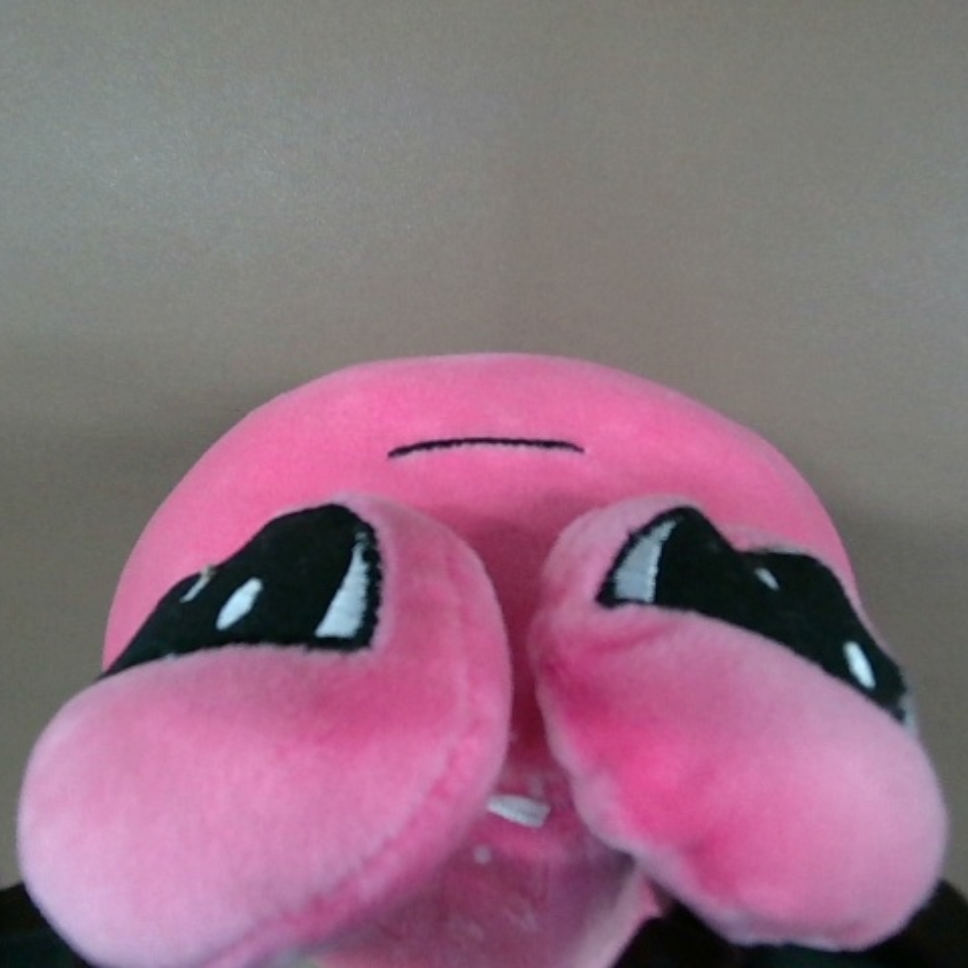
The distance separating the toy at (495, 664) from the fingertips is 5.0 cm.
